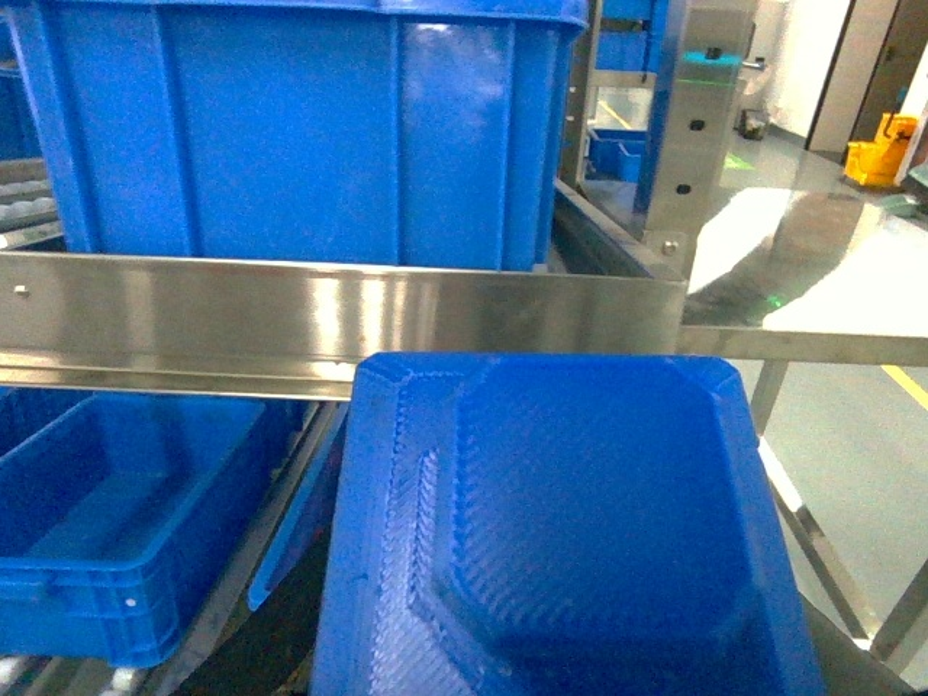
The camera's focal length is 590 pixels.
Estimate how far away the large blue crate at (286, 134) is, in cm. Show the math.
Physical size ~ 31.4 cm
Opposite edges: (41, 134), (558, 134)
Size in pixels = 558 - 41 = 517 px
Depth = focal length * physical size / size in pixels = 590 * 31.4 / 517 = 35.8 cm
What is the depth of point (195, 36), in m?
0.326
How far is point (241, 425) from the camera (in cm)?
104.5
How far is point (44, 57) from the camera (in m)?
0.329
